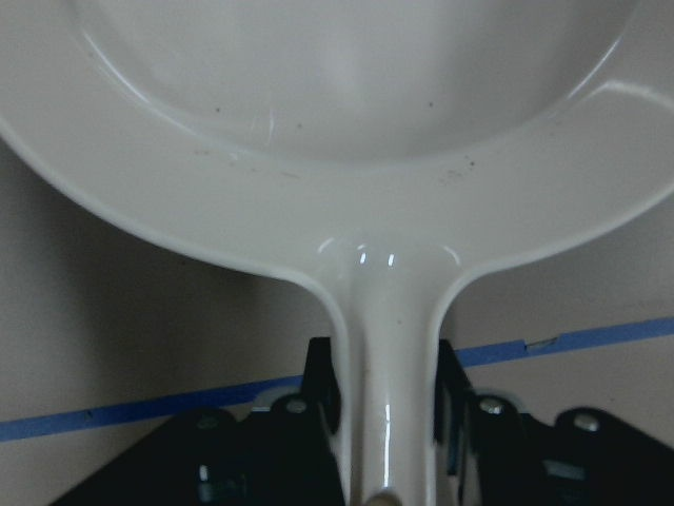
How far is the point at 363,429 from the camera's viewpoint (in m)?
0.134

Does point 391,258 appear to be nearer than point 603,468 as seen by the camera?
No

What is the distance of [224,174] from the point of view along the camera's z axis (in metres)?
0.162

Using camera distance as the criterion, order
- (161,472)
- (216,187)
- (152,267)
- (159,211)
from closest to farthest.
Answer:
(161,472) < (159,211) < (216,187) < (152,267)

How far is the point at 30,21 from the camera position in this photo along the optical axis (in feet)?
0.442

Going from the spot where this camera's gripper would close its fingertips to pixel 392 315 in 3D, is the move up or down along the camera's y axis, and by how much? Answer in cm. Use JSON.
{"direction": "up", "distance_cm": 2.1}

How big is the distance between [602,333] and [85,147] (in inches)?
8.65

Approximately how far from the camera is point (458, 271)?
0.439 feet

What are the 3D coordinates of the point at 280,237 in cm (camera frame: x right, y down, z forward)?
(-1.9, -0.4, 14.5)

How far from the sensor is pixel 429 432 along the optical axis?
0.435 ft

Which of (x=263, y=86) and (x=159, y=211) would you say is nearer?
(x=159, y=211)

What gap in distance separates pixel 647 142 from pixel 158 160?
0.475 feet

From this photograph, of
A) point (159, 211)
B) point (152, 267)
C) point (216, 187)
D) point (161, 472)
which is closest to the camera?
point (161, 472)

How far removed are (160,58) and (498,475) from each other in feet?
0.511

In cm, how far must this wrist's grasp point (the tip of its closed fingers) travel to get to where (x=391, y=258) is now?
3.9

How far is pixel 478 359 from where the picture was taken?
0.731ft

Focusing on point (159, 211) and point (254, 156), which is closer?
point (159, 211)

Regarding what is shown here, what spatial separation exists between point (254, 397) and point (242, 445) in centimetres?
11.5

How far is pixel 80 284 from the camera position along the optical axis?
0.190 metres

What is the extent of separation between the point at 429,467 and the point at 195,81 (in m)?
0.142

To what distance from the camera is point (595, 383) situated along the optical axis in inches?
9.25

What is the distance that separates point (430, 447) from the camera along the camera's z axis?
134mm

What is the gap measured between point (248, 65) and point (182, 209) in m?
0.061

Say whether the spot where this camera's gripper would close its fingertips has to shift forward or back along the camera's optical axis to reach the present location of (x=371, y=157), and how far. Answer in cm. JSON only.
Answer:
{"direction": "forward", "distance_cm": 2.0}

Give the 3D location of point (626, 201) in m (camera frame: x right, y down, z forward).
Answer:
(0.076, -0.013, 0.132)

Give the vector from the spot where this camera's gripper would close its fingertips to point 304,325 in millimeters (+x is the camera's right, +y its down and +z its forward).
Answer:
(-29, -8, 48)

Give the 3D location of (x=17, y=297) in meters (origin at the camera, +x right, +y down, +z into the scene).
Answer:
(-0.127, 0.018, 0.189)
